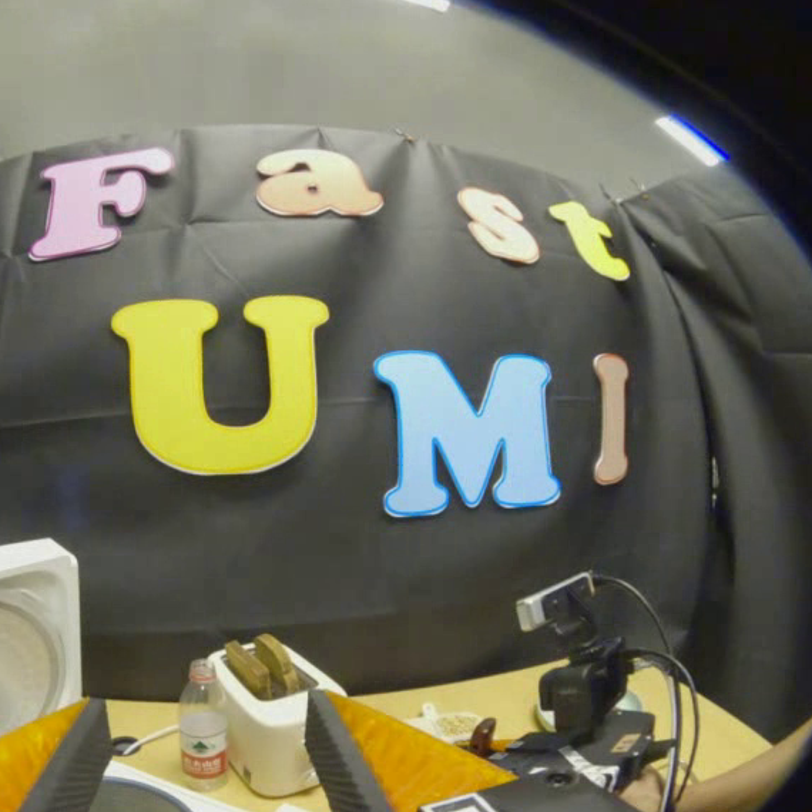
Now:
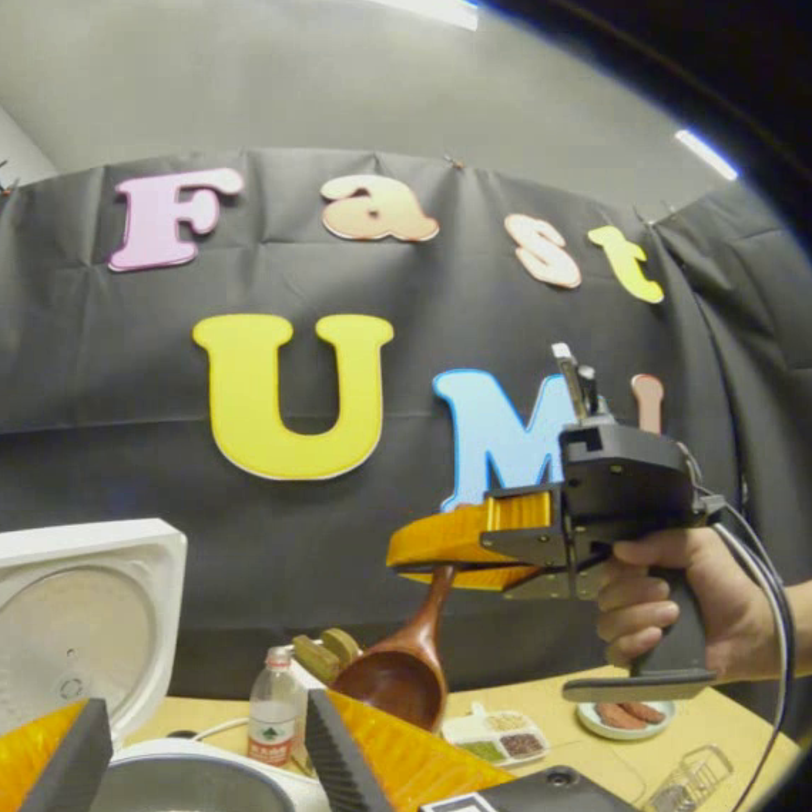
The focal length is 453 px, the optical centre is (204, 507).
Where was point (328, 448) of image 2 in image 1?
[259, 439]
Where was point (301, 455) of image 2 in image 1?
[230, 448]
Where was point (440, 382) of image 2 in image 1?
[382, 365]
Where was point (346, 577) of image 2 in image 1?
[283, 575]
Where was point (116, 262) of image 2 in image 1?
[36, 252]
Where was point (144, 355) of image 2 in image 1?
[63, 348]
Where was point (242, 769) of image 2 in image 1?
[153, 791]
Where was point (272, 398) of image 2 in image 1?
[197, 388]
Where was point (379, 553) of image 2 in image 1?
[318, 548]
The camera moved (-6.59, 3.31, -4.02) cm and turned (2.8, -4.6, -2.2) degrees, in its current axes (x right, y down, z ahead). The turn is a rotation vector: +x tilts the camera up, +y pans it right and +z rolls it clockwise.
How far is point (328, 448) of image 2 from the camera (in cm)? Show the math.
Match in image 1: (259, 439)
Lens distortion: too large to triangulate
Depth ~ 77.1 cm
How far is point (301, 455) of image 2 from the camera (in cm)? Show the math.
Match in image 1: (230, 448)
Lens distortion: too large to triangulate
Depth ~ 77.8 cm
